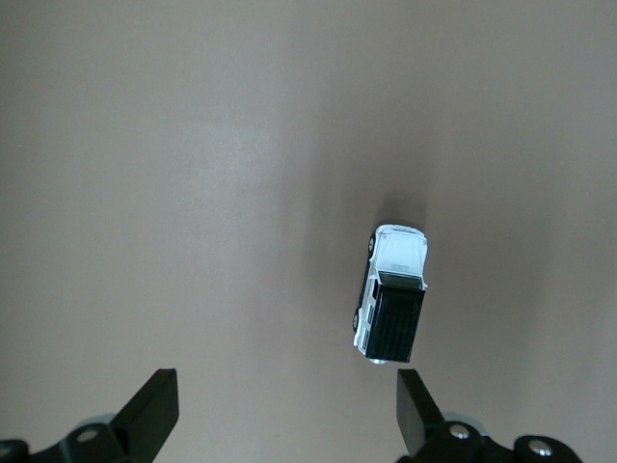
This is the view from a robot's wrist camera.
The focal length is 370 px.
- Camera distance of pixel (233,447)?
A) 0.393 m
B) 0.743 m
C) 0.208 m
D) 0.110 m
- A) 0.393 m
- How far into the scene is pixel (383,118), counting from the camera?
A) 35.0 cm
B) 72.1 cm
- A) 35.0 cm
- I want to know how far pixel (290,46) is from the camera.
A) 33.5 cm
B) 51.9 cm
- A) 33.5 cm
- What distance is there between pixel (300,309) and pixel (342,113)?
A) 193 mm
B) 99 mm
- A) 193 mm
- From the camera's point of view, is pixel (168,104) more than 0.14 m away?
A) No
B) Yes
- B) Yes
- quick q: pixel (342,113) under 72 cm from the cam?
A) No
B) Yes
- B) Yes
